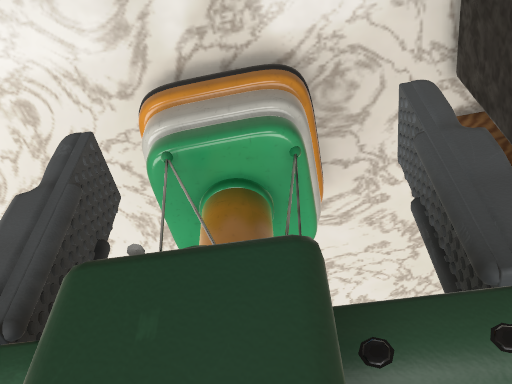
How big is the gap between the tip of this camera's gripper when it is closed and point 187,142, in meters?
0.950

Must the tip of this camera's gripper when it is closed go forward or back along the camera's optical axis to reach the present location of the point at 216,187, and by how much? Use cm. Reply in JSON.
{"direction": "forward", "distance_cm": 98.0}

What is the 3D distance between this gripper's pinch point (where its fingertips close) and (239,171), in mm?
980

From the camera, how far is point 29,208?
123 millimetres

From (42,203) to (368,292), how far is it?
188.2 centimetres

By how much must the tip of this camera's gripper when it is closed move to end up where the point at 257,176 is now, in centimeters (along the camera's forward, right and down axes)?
(98.9, 0.6, -2.1)

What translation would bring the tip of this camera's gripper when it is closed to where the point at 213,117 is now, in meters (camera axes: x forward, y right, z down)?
(0.972, -0.097, -0.158)

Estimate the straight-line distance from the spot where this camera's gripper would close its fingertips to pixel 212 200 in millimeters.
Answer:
972

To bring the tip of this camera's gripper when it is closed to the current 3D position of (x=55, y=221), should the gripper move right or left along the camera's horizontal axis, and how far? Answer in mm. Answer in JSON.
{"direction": "left", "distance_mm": 47}

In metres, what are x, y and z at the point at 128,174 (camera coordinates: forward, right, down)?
(1.502, -0.395, -0.054)

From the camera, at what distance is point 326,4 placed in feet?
3.922

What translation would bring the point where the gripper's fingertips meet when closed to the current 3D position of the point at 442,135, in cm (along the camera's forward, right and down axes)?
(-3.7, 4.9, 0.1)

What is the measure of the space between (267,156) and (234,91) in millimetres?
197

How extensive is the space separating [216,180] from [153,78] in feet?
1.200

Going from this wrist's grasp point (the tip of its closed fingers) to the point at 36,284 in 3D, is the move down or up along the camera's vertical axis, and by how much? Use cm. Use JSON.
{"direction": "down", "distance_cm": 3.6}

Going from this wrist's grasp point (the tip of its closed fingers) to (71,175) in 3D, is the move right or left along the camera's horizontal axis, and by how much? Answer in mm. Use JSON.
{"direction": "left", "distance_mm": 49}

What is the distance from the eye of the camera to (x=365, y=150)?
4.835 feet

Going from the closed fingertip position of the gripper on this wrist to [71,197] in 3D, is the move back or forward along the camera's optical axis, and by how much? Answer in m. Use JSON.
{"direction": "back", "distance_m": 0.029}

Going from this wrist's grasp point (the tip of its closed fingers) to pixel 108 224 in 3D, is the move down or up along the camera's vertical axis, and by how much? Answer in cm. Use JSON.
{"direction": "down", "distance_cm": 2.6}

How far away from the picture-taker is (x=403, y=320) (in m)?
0.070
